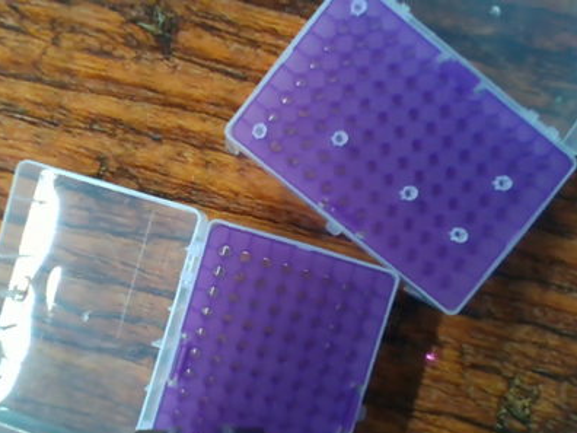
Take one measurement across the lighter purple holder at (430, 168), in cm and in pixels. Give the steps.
Real size ≈ 12.1 cm
Edges: (285, 52), (517, 241)
Apparent size = √((517 − 285)² + (241 − 52)²) = 299 px
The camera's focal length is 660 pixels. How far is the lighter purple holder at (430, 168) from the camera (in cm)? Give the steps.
Depth = focal length × real size / apparent size = 660 × 12.1 / 299 = 26.7 cm
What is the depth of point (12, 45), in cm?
30.6
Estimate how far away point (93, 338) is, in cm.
31.3
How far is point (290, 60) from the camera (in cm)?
26.6
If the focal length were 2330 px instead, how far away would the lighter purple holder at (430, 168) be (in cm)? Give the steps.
Depth = focal length × real size / apparent size = 2330 × 12.1 / 299 = 94.3 cm
